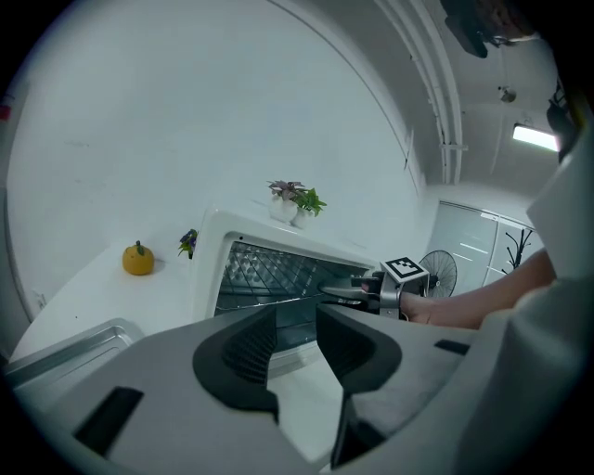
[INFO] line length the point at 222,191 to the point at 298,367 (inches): 21
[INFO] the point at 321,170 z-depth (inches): 25
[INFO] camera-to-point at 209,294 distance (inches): 5
